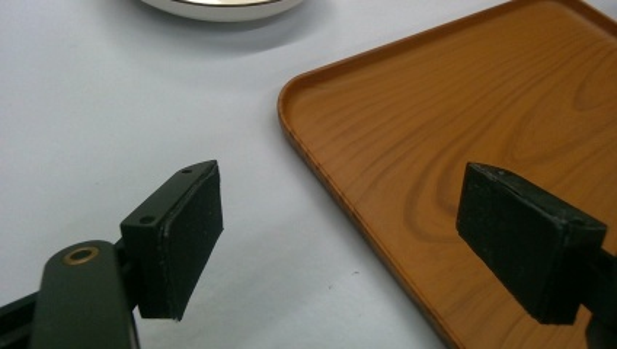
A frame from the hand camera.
In terms of distance to the camera, between pixel 505,98 and pixel 411,204 the larger belongs to pixel 505,98.
The depth gap between pixel 368,303 and the farther pixel 326,117 is 0.052 metres.
In camera coordinates, pixel 154,307 has a depth of 0.070 metres.
Between pixel 277,144 and pixel 479,322, the lens is nearest to pixel 479,322.
